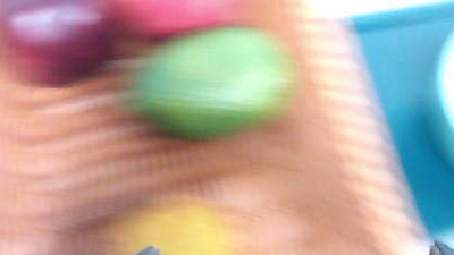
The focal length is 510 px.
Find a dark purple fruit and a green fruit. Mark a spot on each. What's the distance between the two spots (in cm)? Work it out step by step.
Dark purple fruit: pixel (50, 15), depth ≈ 24.4 cm
Green fruit: pixel (216, 83), depth ≈ 25.2 cm
Gap in the image plane ≈ 8.3 cm
Depth gap = 25.2 - 24.4 = 0.8 cm
Total distance = √(gap in the image plane² + depth gap²) = √(8.3² + 0.8²) = 8.3 cm
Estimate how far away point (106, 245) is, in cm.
26.0
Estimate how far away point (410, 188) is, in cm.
31.0
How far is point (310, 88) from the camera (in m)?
0.27
